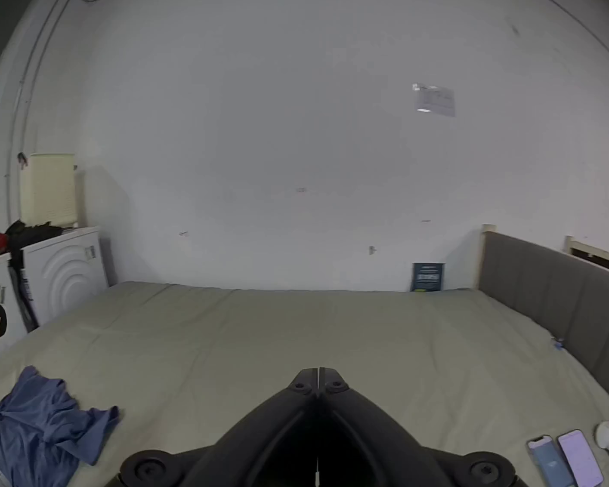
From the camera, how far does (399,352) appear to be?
1.980 ft

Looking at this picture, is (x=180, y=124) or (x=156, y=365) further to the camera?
(x=180, y=124)

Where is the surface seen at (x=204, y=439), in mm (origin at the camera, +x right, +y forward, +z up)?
(-197, 335, -361)

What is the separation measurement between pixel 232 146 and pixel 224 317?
2.642 feet

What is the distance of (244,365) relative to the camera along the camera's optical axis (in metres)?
0.568

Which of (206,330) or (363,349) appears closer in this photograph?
(363,349)

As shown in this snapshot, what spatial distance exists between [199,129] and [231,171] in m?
0.309

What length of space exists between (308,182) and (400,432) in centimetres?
113.4

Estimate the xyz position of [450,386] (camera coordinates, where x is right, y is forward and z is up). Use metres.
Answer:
(0.347, 0.441, -0.334)

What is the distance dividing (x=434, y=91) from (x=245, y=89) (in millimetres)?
953

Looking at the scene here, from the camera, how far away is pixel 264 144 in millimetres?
1118

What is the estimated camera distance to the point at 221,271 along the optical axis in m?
1.248

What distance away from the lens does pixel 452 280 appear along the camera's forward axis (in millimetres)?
1146

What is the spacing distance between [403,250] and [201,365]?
1013 mm

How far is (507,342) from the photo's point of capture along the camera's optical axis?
1.799ft

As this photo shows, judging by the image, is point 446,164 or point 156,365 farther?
point 446,164

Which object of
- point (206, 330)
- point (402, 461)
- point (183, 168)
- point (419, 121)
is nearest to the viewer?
point (402, 461)

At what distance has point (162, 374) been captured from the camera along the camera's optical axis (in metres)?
0.501

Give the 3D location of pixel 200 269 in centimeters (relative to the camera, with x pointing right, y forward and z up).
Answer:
(-57.1, 125.8, -13.5)

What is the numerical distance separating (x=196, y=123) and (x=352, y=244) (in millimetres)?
1028

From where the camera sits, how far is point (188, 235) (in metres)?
1.232

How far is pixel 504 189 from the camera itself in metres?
1.035

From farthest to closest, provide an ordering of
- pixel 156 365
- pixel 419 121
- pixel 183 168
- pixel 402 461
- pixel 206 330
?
pixel 183 168, pixel 419 121, pixel 206 330, pixel 156 365, pixel 402 461
